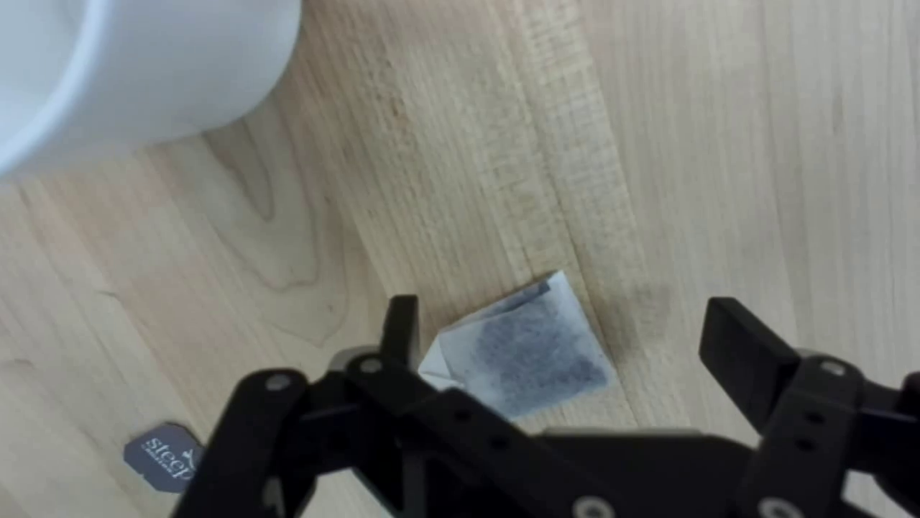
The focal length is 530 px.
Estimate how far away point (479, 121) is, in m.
0.16
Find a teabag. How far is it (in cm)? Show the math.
Position in the image: (535, 352)
Endpoints: (483, 307), (537, 410)
Apparent size = sqrt((537 - 483)**2 + (410 - 307)**2) = 116 px
Real size ~ 4.1 cm
Distance from the camera = focal length * real size / apparent size = 530 * 4.1 / 116 = 18.7 cm
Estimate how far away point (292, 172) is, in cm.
16.2
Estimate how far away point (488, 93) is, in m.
0.15
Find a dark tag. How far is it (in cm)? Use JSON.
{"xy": [164, 457], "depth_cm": 19.6}
